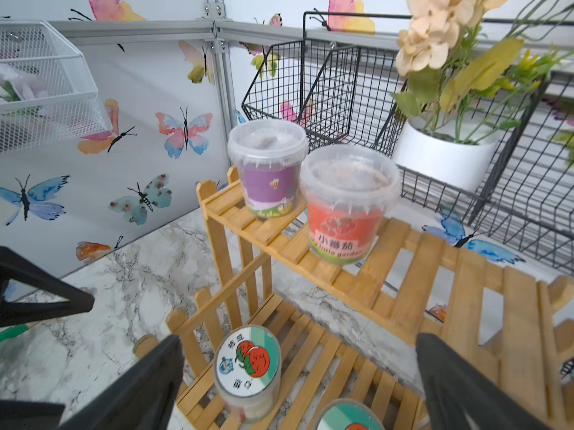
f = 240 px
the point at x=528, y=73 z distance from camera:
0.22 meters
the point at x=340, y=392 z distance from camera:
0.35 meters
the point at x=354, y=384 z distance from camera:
0.37 meters
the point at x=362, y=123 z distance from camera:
0.41 meters
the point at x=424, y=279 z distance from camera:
0.18 meters
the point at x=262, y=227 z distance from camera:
0.22 meters
